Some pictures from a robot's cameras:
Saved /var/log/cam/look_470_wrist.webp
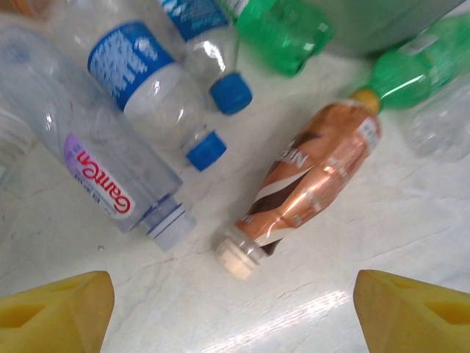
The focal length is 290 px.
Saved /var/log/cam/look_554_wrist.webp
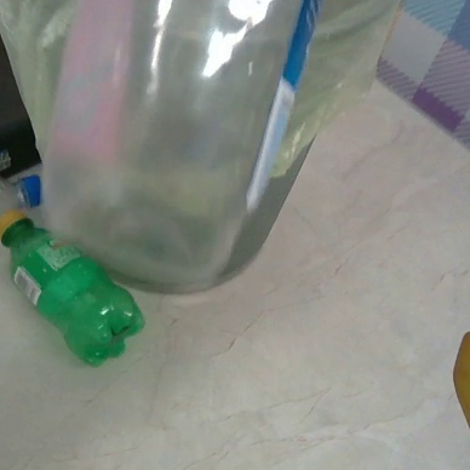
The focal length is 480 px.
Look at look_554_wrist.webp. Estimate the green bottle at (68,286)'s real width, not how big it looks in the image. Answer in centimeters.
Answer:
approx. 5.8cm
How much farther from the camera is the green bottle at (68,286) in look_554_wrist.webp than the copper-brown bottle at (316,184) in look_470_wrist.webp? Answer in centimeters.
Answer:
16.5cm
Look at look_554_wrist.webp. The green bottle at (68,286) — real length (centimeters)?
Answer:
approx. 14.7cm
